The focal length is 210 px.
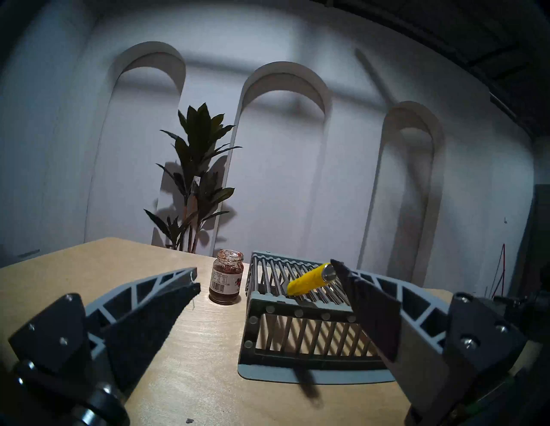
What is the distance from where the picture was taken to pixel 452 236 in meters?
1.92

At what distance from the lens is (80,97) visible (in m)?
1.54

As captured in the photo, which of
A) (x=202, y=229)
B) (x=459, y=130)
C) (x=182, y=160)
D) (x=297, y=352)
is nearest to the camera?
(x=297, y=352)

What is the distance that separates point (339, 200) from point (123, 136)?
6.772 feet

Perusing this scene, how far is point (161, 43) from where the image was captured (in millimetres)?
1607

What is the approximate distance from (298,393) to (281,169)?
72.18 inches

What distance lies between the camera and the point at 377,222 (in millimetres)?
2042

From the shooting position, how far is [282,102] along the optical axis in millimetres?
1903

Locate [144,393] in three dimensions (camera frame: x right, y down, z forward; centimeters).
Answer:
(-11.9, 17.2, 15.8)

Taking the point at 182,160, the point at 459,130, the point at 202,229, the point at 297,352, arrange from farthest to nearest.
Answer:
the point at 459,130, the point at 202,229, the point at 182,160, the point at 297,352

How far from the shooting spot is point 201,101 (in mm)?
1655

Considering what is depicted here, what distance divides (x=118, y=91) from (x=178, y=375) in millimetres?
2469

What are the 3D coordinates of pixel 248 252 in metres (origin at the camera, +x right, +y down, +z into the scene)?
(-0.210, 0.385, 1.951)

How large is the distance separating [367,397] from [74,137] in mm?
2489

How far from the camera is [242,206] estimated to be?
1.93m

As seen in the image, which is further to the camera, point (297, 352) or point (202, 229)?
point (202, 229)

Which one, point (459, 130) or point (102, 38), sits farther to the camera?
point (459, 130)

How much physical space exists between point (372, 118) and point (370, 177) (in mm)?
538

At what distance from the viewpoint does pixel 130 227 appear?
5.962 feet

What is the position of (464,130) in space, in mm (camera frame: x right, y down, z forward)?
(2137, -897, 1894)

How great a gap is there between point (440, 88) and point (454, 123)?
41.4cm

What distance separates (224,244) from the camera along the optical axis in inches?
76.07
